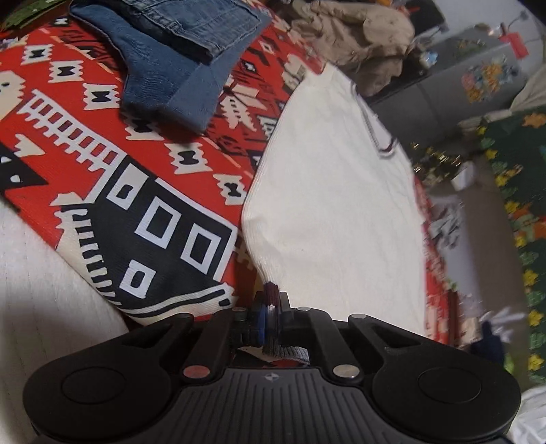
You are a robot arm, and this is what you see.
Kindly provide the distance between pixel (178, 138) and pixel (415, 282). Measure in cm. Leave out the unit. 42.7
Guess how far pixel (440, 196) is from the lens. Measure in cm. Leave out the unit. 141.8
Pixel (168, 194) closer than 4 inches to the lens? No
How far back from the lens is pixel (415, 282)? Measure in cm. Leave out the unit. 39.9
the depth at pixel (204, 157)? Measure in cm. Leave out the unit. 18.7
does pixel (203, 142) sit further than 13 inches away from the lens No
